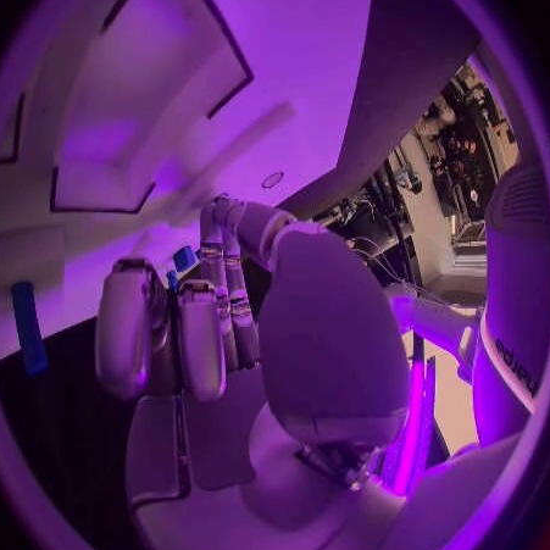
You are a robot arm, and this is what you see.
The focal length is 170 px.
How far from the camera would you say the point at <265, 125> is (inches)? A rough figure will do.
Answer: 3
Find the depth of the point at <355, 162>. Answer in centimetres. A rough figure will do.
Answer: 24
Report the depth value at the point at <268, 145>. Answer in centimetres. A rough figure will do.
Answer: 10
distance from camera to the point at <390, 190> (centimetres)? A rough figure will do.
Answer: 49
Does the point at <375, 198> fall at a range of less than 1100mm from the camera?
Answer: Yes
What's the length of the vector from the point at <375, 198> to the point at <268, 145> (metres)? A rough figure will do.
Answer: 0.63
